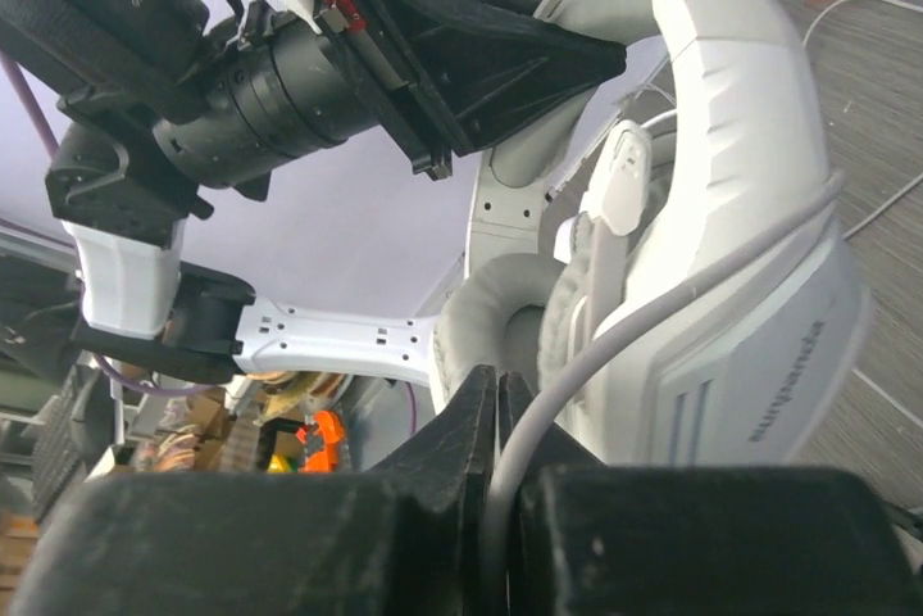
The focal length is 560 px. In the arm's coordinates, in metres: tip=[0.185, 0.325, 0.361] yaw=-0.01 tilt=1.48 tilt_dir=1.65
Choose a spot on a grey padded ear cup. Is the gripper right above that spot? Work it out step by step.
Grey padded ear cup: pixel (510, 285)
Spot straight below the gripper: (887, 542)
Offset right in the picture: about -0.041 m
Offset up in the picture: about 0.076 m
Picture right, in the arm's axes = (cos(yaw), sin(yaw)) = (cos(-0.01), sin(-0.01)) = (1.000, -0.010)
Picture up, in the arm's axes = (-sin(yaw), cos(yaw)) = (0.010, 1.000)
Move = offset right * picture right + offset up * picture up = -0.041 * (1.000, -0.010) + 0.076 * (0.010, 1.000) = (-0.040, 0.076) m
Goal = tip + move = (0.185, 0.325) + (-0.040, 0.076) = (0.145, 0.401) m
Length of the move = sqrt((-0.040)^2 + 0.076^2) = 0.086 m
Lined up (within 0.02 m)? 0.086 >= 0.02, so no
